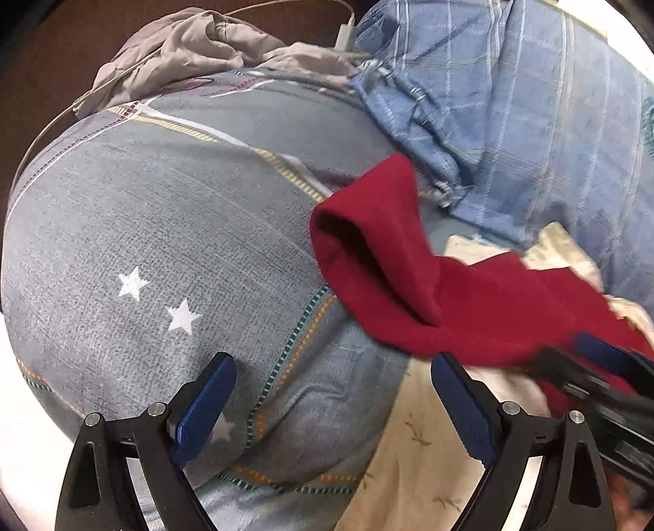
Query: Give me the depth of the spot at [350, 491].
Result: roughly 10 cm
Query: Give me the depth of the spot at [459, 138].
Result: roughly 28 cm
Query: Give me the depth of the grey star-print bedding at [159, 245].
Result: roughly 11 cm
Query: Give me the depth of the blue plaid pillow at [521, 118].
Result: roughly 24 cm
